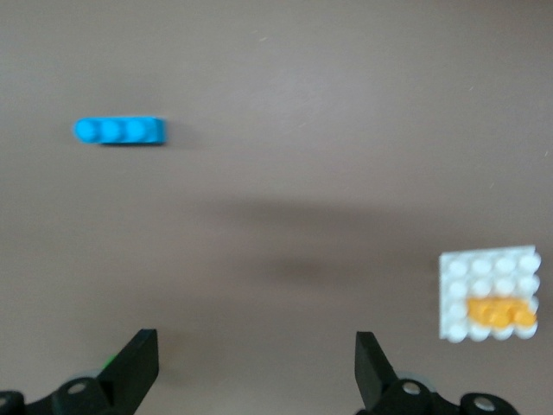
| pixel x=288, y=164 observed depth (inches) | 18.0 |
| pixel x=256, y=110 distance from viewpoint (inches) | 17.5 |
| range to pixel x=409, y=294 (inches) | 19.2 |
